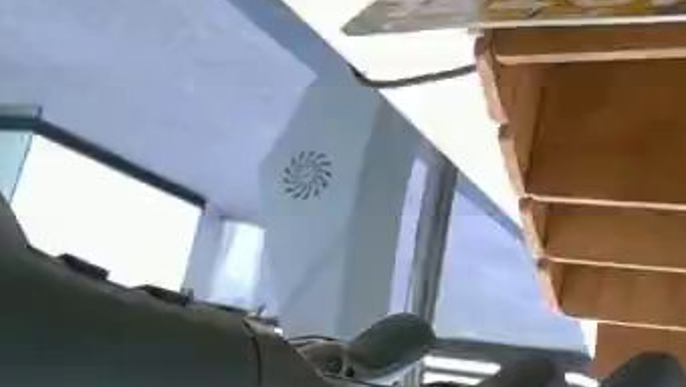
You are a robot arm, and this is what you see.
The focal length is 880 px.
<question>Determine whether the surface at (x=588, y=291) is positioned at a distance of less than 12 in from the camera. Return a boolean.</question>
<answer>true</answer>
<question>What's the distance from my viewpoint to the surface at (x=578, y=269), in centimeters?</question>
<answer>22.7</answer>
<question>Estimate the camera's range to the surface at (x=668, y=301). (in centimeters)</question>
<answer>21.4</answer>
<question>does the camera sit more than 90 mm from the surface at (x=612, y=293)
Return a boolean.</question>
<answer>true</answer>
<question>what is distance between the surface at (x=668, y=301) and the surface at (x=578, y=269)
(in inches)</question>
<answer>1.0</answer>
